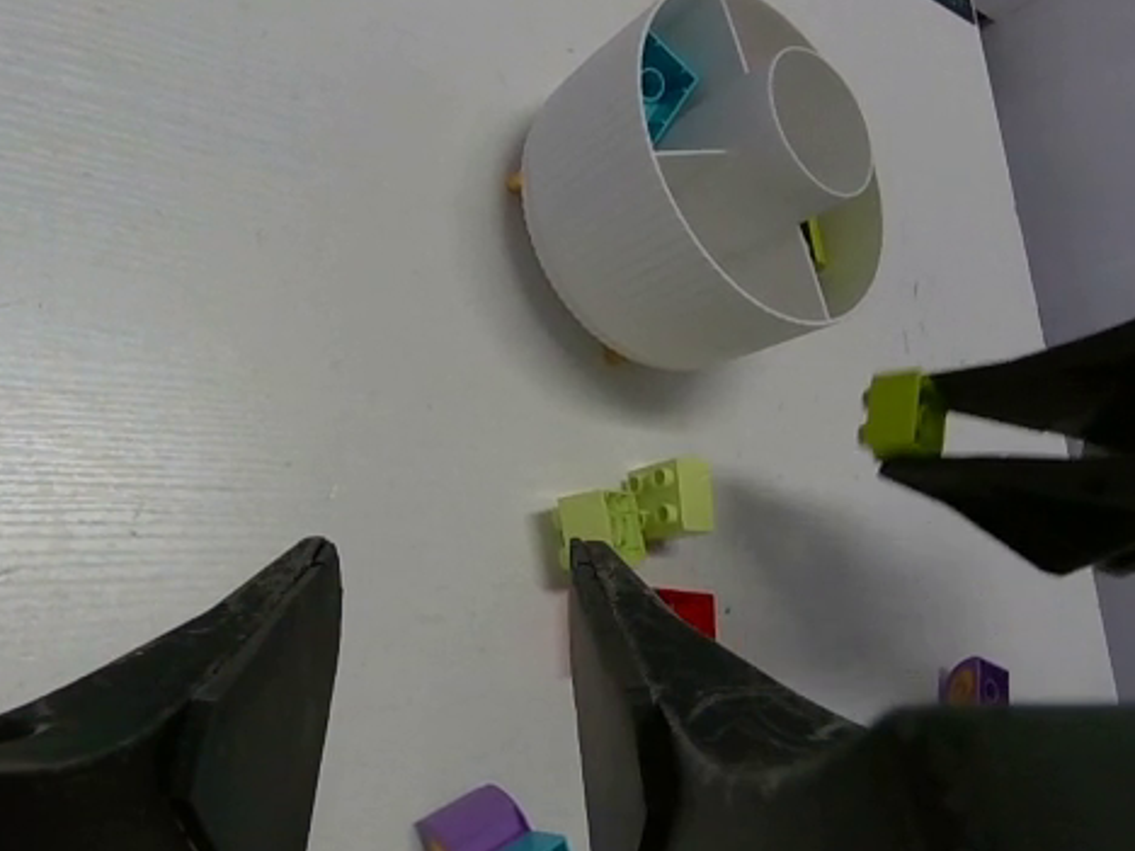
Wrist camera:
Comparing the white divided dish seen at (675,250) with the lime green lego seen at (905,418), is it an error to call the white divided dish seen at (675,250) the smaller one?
Yes.
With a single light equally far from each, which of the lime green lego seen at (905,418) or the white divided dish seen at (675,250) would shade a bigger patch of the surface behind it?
The white divided dish.
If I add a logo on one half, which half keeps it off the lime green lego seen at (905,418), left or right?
Left.
